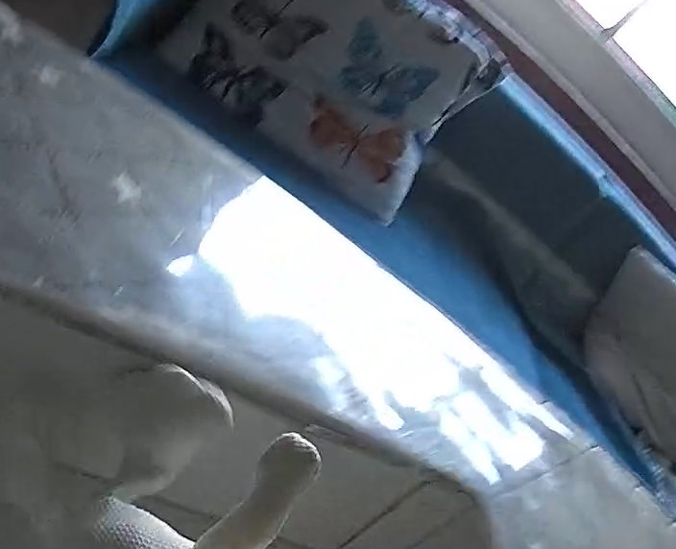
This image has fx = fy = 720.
Of the surface at column 631, row 115 and the surface at column 398, row 266, the one nearer the lens is the surface at column 398, row 266.
Of the surface at column 330, row 398 and the surface at column 24, row 477, the one nearer the lens is the surface at column 24, row 477.
Of the surface at column 189, row 68 and the surface at column 543, row 82, the one nearer the lens is the surface at column 189, row 68.
The scene depth at the surface at column 532, row 18 is 2.26 meters.
